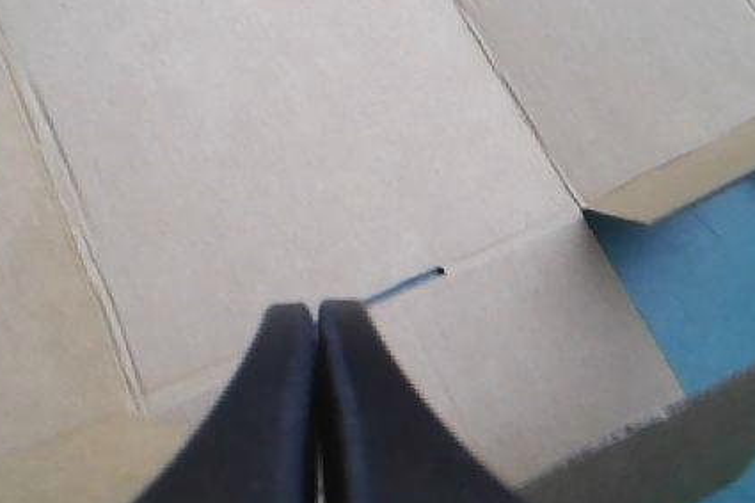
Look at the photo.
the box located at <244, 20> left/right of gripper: left
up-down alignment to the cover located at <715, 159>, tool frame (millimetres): 50 down
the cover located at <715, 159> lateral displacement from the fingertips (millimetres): 148 right
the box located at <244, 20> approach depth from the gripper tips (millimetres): 250
